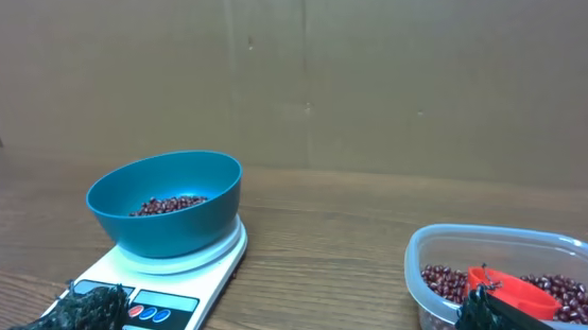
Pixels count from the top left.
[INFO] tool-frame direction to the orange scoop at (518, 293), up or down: down
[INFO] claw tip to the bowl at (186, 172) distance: 15.8 inches
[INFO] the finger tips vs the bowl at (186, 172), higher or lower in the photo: lower
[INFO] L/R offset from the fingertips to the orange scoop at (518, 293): 7.2 inches to the right
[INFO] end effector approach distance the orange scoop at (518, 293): 5.8 inches
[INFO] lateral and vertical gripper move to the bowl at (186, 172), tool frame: 5.9 inches to the left / 4.4 inches down
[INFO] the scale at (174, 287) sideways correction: 4.8 inches to the left
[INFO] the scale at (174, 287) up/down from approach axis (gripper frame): 6.6 inches down
